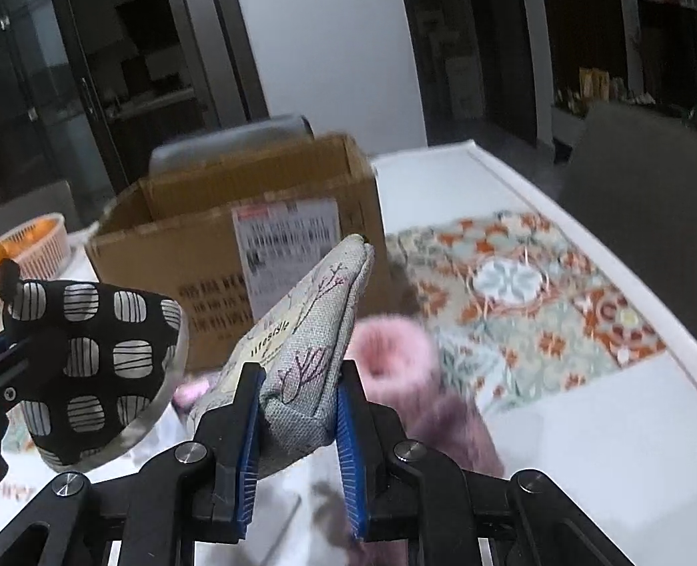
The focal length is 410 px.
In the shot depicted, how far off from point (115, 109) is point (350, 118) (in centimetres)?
282.9

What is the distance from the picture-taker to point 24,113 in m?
1.33

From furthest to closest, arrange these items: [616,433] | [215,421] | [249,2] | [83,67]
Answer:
[83,67], [249,2], [616,433], [215,421]

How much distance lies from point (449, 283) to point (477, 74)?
3.40 m

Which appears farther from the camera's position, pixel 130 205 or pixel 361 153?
pixel 130 205

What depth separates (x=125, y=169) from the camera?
157.0 centimetres

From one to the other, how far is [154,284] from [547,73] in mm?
2674

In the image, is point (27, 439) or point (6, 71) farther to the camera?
point (6, 71)

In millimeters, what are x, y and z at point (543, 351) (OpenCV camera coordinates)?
(162, 57, 310)

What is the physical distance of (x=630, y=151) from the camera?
424 millimetres

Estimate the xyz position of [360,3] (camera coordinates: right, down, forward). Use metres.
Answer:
(0.072, -0.983, 1.213)

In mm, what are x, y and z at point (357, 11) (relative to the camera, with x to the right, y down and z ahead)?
(59, -955, 1231)

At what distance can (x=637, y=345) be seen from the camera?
28.7 centimetres

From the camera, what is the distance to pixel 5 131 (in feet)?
4.45

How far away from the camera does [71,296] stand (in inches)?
5.47

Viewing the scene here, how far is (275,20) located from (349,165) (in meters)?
1.18

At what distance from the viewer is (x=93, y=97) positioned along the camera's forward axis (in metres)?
1.35

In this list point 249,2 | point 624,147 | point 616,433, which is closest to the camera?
point 616,433

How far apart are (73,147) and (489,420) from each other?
1.92 meters

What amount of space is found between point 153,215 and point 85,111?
1.46 m

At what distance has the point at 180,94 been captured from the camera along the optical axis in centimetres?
295.7

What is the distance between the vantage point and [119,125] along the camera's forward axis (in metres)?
3.04

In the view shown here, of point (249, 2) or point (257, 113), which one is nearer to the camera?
point (249, 2)
